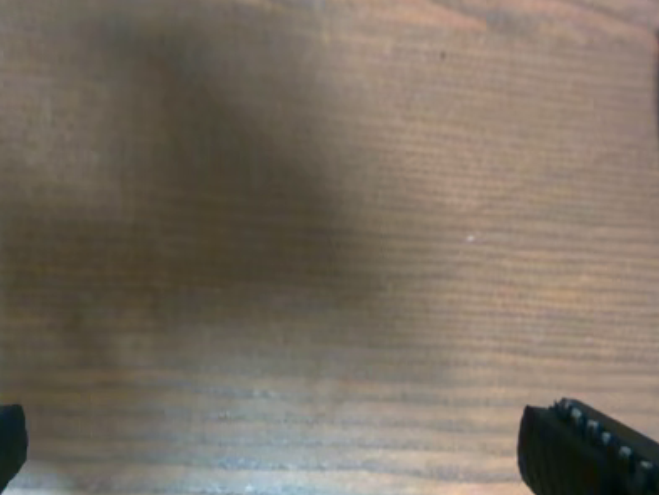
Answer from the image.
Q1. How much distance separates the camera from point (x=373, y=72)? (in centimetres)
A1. Estimated at 20.0 centimetres.

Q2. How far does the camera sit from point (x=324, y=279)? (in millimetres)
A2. The camera is 183 millimetres from point (x=324, y=279).

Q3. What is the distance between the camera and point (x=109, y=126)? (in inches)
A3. I'd say 6.7 inches.

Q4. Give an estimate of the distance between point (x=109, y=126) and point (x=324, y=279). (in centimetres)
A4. Straight line: 8.6 centimetres.

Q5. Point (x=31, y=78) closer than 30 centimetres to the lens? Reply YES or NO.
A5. YES

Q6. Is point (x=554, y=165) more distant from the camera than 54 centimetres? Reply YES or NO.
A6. NO

